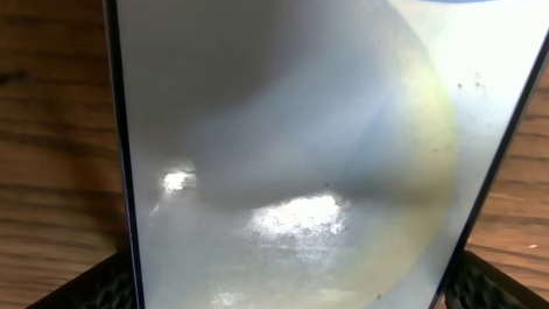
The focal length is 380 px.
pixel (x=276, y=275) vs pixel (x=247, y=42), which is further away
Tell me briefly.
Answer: Pixel (x=276, y=275) is farther.
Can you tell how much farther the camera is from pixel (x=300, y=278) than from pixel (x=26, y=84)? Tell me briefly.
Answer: Roughly 2.2 cm farther from the camera.
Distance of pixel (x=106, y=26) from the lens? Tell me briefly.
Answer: I'd estimate 6.6 cm.
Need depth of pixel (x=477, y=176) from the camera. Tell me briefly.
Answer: I'd estimate 8.2 cm.
